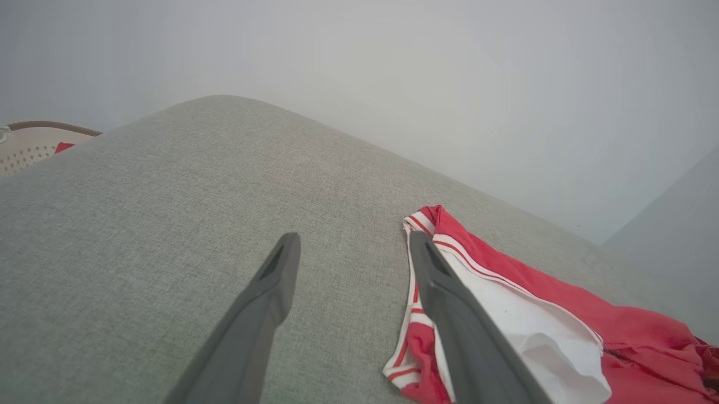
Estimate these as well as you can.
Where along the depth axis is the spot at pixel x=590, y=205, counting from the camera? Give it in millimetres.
673 millimetres from the camera.

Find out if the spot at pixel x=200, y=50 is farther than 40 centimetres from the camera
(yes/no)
yes

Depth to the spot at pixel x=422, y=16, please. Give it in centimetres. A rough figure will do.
Looks like 50 centimetres.

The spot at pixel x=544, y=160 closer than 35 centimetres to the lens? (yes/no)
no

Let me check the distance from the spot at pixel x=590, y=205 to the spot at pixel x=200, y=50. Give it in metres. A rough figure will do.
I get 0.97 metres.

